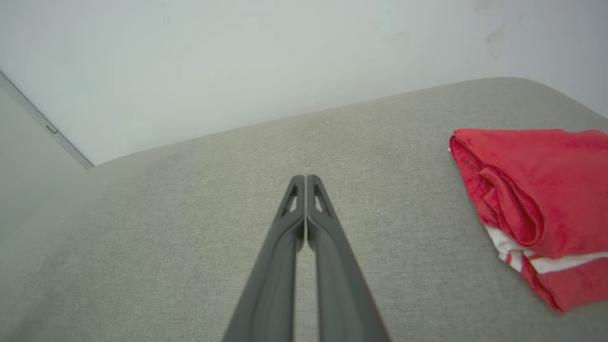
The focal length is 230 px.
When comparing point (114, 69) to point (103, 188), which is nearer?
point (103, 188)

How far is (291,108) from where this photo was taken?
685 millimetres

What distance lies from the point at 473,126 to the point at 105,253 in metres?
0.526

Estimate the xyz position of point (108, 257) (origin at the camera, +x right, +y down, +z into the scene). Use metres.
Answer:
(-0.258, 0.118, 0.298)

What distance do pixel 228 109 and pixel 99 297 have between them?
1.849 feet

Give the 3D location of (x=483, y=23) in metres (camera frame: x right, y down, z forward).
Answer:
(0.410, -0.328, 0.504)

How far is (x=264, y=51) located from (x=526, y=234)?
617 mm

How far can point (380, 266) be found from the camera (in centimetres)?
20.0

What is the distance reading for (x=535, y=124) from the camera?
0.928 feet

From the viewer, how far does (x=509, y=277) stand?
170mm

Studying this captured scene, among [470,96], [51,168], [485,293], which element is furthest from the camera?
[51,168]

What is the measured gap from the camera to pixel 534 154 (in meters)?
0.204

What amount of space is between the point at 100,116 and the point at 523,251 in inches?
43.29

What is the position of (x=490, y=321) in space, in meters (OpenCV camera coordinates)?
(0.133, 0.108, 0.156)

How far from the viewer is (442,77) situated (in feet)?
1.917

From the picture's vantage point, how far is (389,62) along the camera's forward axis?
578 mm

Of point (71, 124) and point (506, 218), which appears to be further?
point (71, 124)

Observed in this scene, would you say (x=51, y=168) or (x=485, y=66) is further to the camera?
(x=51, y=168)

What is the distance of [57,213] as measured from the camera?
1.465 ft

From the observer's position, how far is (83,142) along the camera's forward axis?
88.1 centimetres

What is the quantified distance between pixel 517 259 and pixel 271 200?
239 mm

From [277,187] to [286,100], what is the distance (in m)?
0.429

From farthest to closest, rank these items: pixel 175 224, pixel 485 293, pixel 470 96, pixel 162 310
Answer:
pixel 470 96
pixel 175 224
pixel 162 310
pixel 485 293
